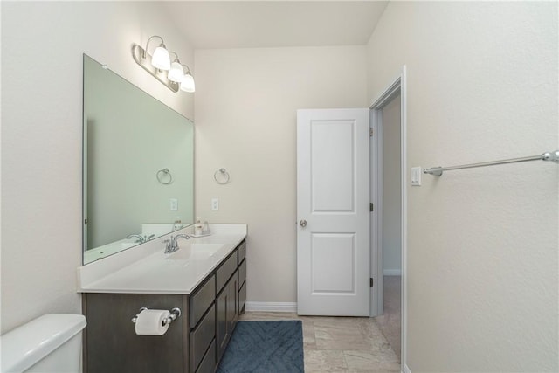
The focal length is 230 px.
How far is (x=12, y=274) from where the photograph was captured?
859mm

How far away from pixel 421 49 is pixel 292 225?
1.77m

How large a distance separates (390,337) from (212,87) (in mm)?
2935

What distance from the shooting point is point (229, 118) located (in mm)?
2486

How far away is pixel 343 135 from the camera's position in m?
2.27

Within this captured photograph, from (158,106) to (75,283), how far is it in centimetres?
133

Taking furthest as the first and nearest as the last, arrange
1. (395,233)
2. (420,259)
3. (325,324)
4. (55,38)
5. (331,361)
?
(395,233) > (325,324) > (331,361) > (420,259) > (55,38)

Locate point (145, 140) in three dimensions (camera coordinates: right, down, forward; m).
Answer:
(-0.98, -0.34, 1.70)

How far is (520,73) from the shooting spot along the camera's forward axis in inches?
30.7

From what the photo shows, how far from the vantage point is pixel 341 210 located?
229 cm

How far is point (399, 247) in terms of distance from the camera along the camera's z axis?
3434 millimetres

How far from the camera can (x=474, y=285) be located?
0.97 m

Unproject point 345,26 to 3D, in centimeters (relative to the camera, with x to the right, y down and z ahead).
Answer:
(60, -146, 213)

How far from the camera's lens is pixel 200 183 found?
2.49 meters

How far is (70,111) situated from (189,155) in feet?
4.24

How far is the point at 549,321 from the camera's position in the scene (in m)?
0.70

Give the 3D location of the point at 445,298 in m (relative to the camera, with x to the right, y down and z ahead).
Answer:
(0.83, 0.56, 1.16)

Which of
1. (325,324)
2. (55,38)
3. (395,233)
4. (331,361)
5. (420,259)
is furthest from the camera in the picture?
(395,233)

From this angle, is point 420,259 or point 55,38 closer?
point 55,38

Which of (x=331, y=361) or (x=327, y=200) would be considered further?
(x=327, y=200)

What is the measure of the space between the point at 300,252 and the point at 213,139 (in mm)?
1489

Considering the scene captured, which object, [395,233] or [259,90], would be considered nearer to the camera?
[259,90]

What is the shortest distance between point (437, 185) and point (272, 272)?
1.78 meters
